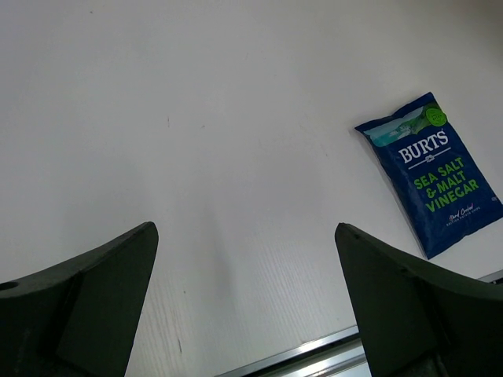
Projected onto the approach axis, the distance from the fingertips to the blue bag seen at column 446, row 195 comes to 6.6 inches.
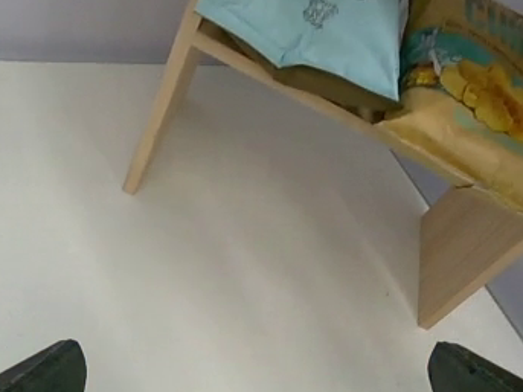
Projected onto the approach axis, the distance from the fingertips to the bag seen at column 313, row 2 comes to 16.2 inches.
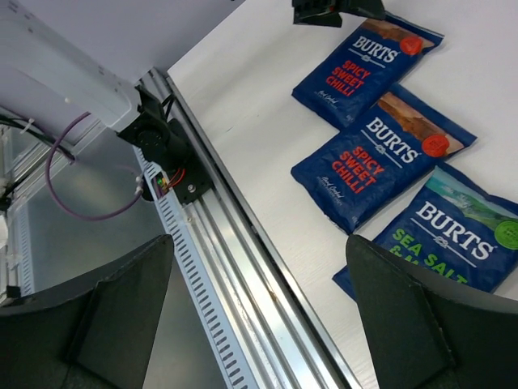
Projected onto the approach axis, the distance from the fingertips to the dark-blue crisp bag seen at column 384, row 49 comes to 15.0 inches.
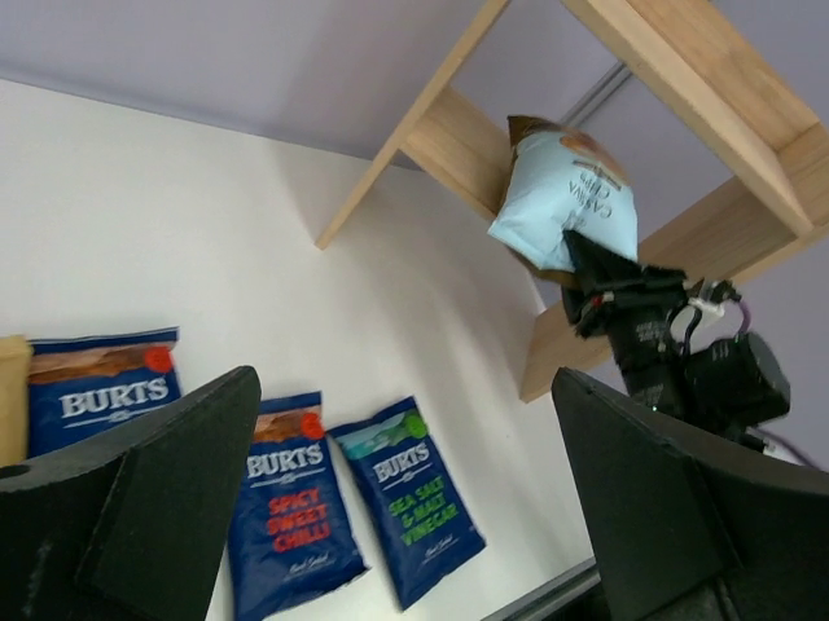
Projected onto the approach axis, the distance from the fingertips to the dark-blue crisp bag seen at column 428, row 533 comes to 3.5 inches.
